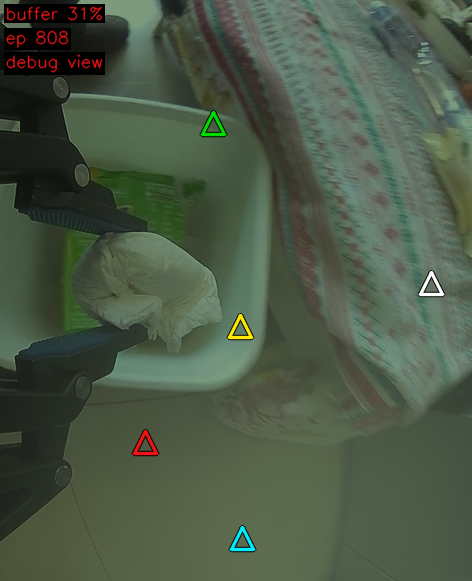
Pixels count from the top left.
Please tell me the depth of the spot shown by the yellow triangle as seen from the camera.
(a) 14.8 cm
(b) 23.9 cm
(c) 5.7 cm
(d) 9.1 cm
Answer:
b
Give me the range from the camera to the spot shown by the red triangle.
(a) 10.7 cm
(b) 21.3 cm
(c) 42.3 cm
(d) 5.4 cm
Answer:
c
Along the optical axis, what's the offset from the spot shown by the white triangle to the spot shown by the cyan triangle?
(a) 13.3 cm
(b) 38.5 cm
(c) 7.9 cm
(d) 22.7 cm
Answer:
d
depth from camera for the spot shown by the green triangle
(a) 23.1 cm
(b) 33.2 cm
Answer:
a
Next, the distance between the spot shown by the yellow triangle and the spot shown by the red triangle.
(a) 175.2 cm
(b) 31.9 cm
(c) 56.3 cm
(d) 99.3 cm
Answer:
b
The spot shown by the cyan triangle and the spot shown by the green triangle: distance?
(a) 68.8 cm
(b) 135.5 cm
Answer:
a
